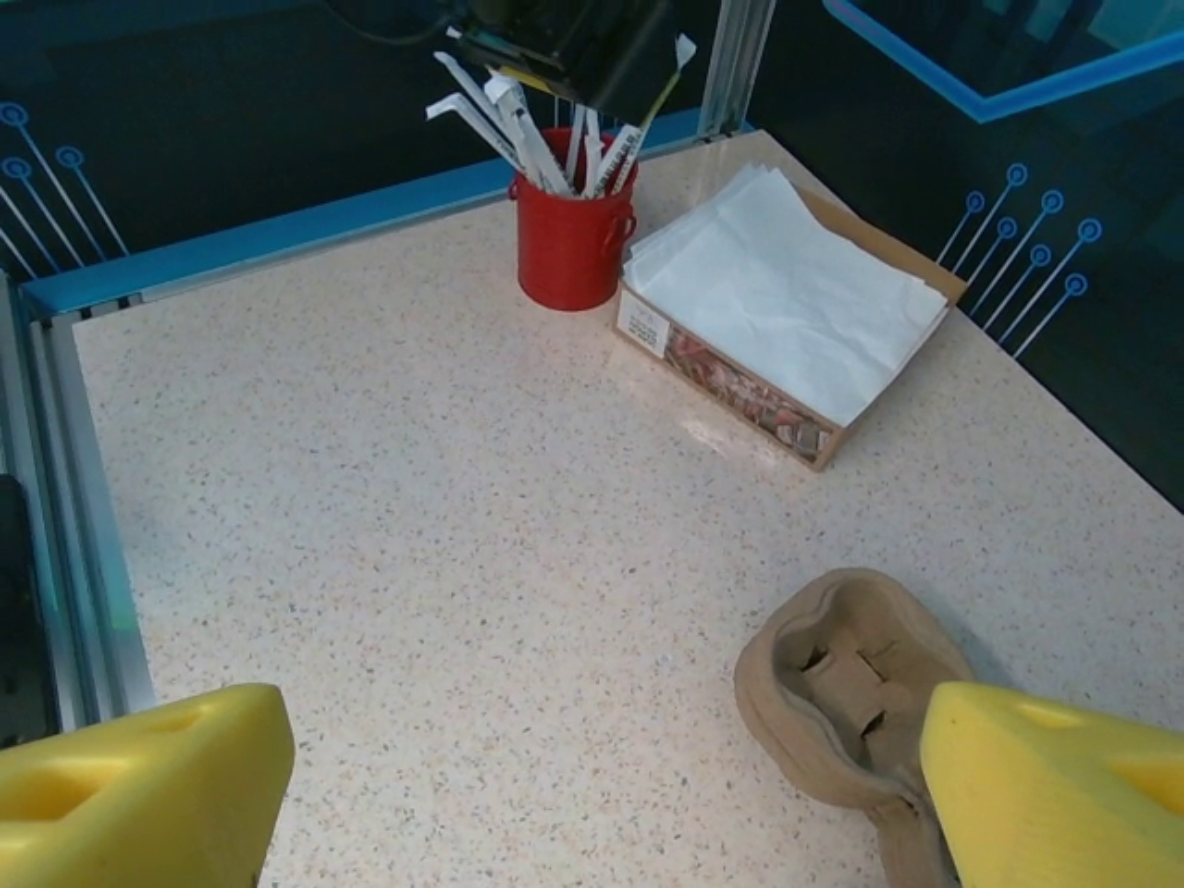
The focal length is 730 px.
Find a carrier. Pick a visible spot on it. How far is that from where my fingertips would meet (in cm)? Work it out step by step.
Where the fingertips would meet: pixel (605, 720), depth ≈ 9.3 cm
Carrier: pixel (855, 683), depth ≈ 40.6 cm
Ahead = object depth − fingertip depth = 40.6 − 9.3 = 31.3 cm
Right of the fingertips ≈ 14.5 cm
Down from the fingertips ≈ 9.6 cm
Total distance = √(ahead² + right² + down²) = √(31.3² + 14.5² + 9.6²) = 35.8 cm
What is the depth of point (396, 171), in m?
0.712
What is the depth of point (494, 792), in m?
0.411
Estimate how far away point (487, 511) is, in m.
0.512
